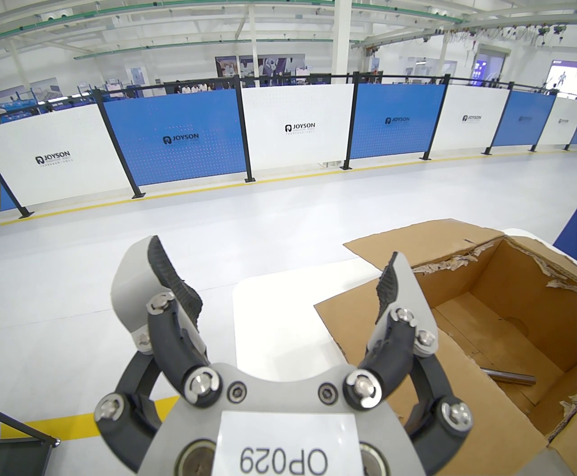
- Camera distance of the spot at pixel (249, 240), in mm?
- About 1777 millimetres
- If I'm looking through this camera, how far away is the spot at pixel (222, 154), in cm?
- About 262.4 centimetres
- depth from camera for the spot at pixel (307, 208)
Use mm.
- About 2247 millimetres
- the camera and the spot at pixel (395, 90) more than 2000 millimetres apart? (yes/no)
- Yes
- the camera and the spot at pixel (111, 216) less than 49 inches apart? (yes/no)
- No
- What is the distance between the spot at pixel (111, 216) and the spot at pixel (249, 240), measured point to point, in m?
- About 1.611 metres
